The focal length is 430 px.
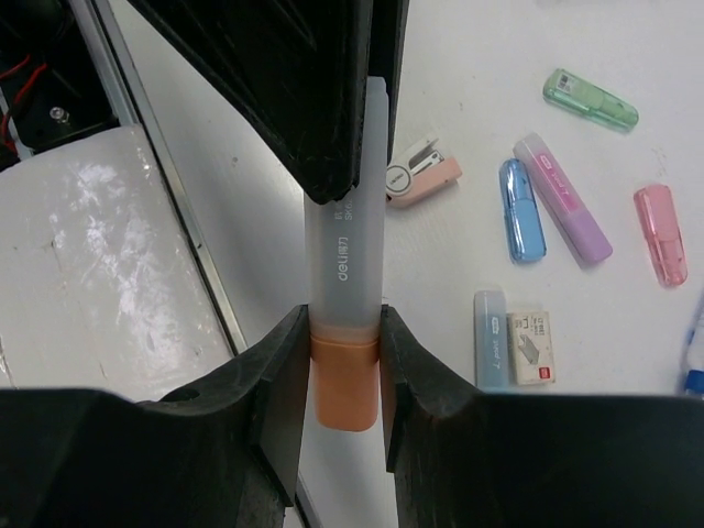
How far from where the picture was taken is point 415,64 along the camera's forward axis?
1.218 feet

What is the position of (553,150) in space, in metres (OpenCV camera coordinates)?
(0.166, -0.095, 0.370)

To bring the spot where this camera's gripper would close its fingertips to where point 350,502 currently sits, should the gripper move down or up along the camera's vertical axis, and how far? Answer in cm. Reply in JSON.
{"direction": "down", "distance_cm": 15.6}

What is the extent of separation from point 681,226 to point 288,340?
1.298 ft

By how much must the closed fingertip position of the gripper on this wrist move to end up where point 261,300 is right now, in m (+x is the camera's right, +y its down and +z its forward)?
(-0.070, 0.011, 0.180)

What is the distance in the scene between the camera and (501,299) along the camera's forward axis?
0.33 meters

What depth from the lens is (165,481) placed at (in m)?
0.05

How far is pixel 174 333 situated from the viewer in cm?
31.3

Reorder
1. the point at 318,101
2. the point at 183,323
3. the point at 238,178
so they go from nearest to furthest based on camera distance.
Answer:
1. the point at 318,101
2. the point at 183,323
3. the point at 238,178

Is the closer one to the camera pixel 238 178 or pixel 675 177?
pixel 238 178

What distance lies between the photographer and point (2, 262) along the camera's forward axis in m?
0.31

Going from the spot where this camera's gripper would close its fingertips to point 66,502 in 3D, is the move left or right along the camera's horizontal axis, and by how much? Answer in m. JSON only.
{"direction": "left", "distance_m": 0.016}

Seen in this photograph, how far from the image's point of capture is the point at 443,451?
0.04 metres

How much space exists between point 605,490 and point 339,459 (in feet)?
1.03

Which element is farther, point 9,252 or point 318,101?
point 9,252

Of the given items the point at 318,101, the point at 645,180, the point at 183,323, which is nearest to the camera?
the point at 318,101

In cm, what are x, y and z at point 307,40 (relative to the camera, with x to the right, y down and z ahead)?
(-1.2, -5.0, 9.7)

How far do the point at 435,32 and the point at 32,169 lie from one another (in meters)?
0.35

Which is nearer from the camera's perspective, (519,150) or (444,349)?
(444,349)

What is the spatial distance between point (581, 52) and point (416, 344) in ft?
1.31

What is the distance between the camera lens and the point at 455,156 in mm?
361

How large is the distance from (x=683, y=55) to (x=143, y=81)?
48.1 centimetres

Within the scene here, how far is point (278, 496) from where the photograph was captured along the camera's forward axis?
9.0 centimetres

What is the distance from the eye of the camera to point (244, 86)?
10.5cm

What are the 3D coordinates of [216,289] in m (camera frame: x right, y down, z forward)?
(-0.110, 0.022, 0.327)

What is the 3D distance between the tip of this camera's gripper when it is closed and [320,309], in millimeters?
17

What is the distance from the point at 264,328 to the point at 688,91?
429 millimetres
